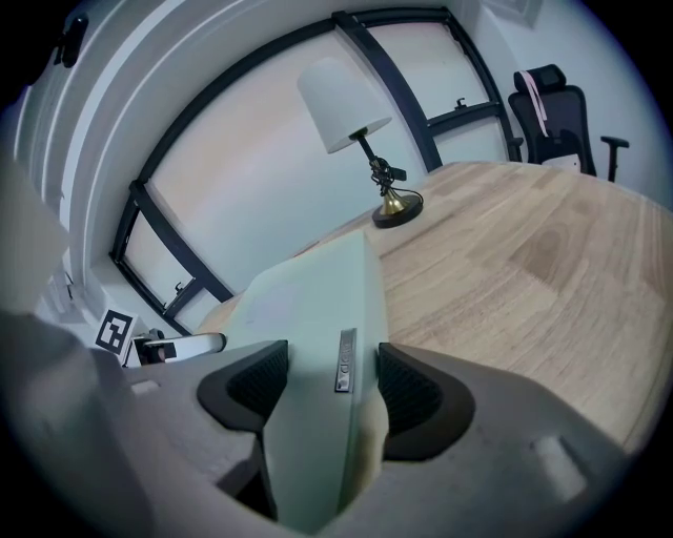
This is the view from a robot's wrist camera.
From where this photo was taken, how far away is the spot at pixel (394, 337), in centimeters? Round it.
16 centimeters
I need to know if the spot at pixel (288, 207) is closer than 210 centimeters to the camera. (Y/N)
Y
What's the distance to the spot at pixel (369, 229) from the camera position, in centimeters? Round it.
40 centimeters
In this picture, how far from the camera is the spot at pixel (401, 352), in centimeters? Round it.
7 centimeters
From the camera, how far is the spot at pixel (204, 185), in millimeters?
727 millimeters
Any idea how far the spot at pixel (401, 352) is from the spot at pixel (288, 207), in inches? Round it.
36 inches
